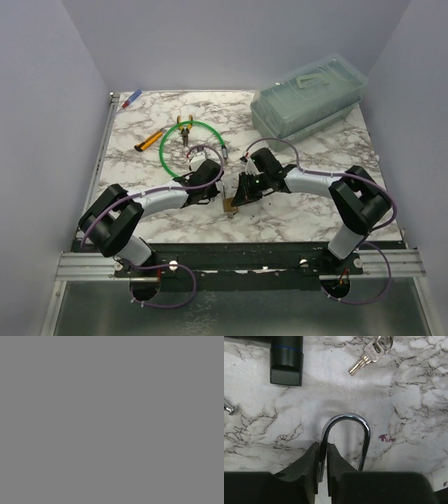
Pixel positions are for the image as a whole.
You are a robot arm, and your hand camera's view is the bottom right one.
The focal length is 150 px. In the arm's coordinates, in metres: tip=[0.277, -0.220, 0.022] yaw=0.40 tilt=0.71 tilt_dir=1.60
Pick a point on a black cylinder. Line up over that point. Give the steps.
Black cylinder: pixel (286, 358)
Where the gripper would land: (324, 447)
Gap right in the image ≈ -0.032 m
Gap up in the image ≈ 0.076 m
Image right, in the arm's axes = (cos(yaw), sin(yaw)) = (cos(0.40), sin(0.40)) = (0.921, 0.389)
Image up, in the arm's axes = (-sin(yaw), cos(yaw)) = (-0.389, 0.921)
Move = gap right × image right + gap up × image up = -0.032 × (0.921, 0.389) + 0.076 × (-0.389, 0.921) = (-0.059, 0.058) m
New position = tip + move = (0.277, -0.220) + (-0.059, 0.058) = (0.218, -0.162) m
Length of the move = √((-0.059)² + 0.058²) = 0.083 m
Lined up before moving (within 0.02 m)? 0.083 ≥ 0.02, so no
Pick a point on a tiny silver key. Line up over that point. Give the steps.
Tiny silver key: pixel (367, 358)
Where the gripper would land: (324, 447)
Gap right in the image ≈ 0.045 m
Gap up in the image ≈ 0.086 m
Image right, in the arm's axes = (cos(yaw), sin(yaw)) = (cos(0.40), sin(0.40)) = (0.921, 0.389)
Image up, in the arm's axes = (-sin(yaw), cos(yaw)) = (-0.389, 0.921)
Move = gap right × image right + gap up × image up = 0.045 × (0.921, 0.389) + 0.086 × (-0.389, 0.921) = (0.008, 0.097) m
New position = tip + move = (0.277, -0.220) + (0.008, 0.097) = (0.285, -0.123) m
Length of the move = √(0.008² + 0.097²) = 0.097 m
Lined up before moving (within 0.02 m)? 0.097 ≥ 0.02, so no
